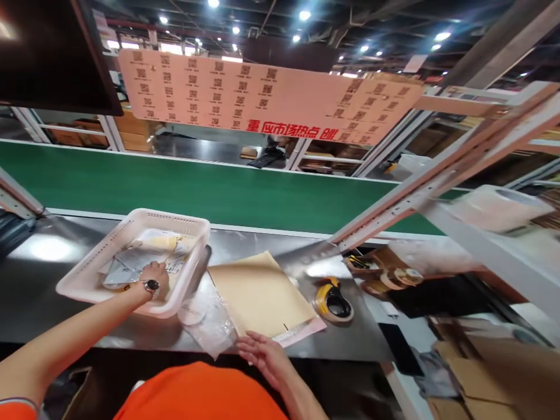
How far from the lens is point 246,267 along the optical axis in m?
0.718

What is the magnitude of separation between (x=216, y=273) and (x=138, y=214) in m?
0.434

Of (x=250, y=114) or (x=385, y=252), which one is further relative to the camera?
(x=385, y=252)

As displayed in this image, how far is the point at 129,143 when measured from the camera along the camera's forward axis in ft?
4.139

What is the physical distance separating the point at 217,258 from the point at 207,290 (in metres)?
0.160

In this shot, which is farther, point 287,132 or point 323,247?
point 323,247

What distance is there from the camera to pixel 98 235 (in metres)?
0.683

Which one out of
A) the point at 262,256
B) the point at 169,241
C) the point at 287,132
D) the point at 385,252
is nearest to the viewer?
the point at 287,132

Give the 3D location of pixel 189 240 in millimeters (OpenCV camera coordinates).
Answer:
(-376, 170, 702)

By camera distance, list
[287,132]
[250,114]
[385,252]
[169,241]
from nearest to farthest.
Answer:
[250,114]
[287,132]
[169,241]
[385,252]

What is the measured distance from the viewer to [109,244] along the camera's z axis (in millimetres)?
498

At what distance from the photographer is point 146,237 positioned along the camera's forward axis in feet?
2.072

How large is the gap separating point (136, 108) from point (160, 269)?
578mm

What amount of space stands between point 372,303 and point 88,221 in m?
1.576

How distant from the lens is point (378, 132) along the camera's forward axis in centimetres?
52.1

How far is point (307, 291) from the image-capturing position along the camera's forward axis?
80.2cm

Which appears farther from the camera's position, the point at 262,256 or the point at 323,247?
the point at 323,247

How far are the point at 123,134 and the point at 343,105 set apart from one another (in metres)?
1.625

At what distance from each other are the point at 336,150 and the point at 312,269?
1.538 m

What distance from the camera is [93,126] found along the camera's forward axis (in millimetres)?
1245

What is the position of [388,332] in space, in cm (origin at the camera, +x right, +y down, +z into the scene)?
(39.2, 62.0, 85.7)

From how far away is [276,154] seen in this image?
190.9 centimetres

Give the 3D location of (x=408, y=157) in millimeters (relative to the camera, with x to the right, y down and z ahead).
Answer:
(1413, -805, 2612)
